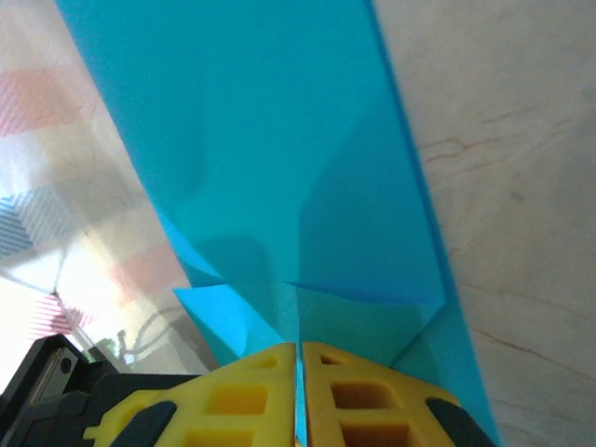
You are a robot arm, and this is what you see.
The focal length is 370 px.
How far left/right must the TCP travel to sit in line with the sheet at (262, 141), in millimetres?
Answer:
left by 8
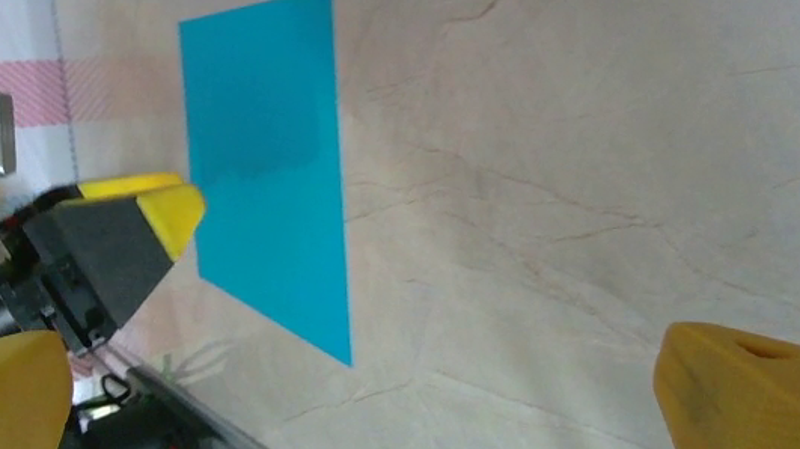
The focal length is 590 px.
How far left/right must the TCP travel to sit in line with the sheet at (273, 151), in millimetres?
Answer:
left by 47
